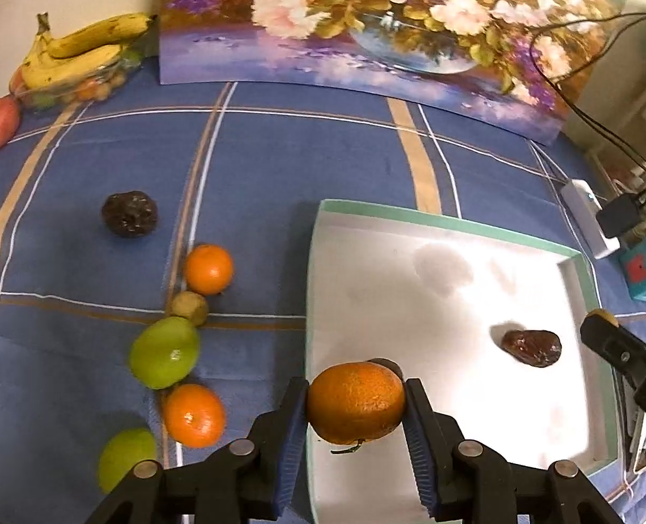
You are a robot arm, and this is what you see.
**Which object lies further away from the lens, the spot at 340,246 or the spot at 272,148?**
spot at 272,148

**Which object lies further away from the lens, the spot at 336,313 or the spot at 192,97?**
spot at 192,97

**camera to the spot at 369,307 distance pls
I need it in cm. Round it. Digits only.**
23

